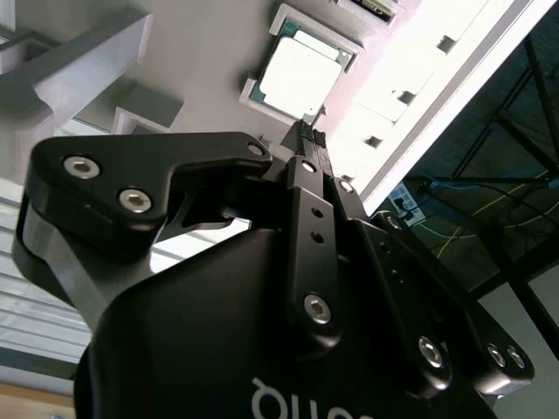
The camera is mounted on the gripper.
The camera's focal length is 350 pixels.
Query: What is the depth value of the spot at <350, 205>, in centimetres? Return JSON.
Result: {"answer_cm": 12.6}
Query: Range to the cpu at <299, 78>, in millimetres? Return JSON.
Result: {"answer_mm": 216}
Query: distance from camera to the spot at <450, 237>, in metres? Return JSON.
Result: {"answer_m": 1.434}
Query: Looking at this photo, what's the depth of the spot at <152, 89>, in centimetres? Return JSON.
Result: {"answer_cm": 23.7}
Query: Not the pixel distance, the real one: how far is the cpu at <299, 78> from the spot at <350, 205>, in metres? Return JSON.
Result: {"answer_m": 0.122}
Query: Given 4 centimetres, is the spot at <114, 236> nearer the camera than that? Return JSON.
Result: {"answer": false}
